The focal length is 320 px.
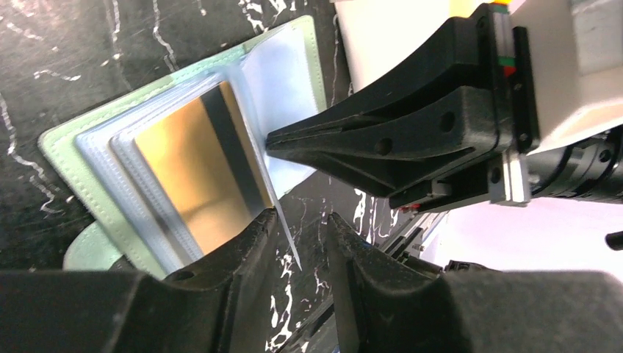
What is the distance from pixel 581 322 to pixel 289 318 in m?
0.274

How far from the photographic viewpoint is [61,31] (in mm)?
110

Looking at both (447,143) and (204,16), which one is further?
(204,16)

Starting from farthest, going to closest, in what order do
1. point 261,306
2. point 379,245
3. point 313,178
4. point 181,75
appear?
point 379,245
point 313,178
point 181,75
point 261,306

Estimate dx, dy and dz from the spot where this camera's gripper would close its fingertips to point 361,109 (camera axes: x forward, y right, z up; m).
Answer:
(0.004, 0.029, 0.052)

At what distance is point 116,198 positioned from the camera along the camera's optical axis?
0.129 metres

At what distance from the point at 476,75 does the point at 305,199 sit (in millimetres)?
161

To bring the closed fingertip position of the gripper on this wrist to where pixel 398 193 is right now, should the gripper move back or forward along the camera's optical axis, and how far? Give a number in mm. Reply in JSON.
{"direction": "forward", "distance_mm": 37}

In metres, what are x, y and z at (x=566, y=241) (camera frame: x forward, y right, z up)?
(0.582, 0.485, -0.115)

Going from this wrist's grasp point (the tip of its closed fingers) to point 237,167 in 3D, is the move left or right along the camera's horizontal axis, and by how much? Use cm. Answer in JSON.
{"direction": "left", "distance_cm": 3.4}

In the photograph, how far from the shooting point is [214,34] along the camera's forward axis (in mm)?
158

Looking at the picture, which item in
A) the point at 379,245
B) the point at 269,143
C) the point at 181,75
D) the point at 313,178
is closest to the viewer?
the point at 181,75

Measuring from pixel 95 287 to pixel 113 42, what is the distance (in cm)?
12.4

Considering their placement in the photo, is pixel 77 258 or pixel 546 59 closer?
pixel 546 59

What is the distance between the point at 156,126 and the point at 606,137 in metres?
0.192

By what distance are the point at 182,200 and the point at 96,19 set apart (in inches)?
3.07

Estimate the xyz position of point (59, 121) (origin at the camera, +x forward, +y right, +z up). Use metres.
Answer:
(0.116, -0.091, 0.021)

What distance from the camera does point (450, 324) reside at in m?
0.031

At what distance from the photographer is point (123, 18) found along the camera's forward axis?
124mm

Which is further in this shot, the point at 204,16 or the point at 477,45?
the point at 204,16

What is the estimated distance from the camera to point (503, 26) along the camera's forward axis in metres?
0.117

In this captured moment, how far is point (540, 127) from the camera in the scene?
10.7 centimetres

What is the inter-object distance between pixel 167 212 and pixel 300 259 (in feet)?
0.498

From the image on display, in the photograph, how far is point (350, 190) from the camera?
1.032 ft

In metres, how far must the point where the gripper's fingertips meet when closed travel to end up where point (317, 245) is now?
0.144

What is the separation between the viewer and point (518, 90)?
0.375 ft

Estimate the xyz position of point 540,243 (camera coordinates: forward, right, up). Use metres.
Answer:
(0.611, 0.457, -0.125)
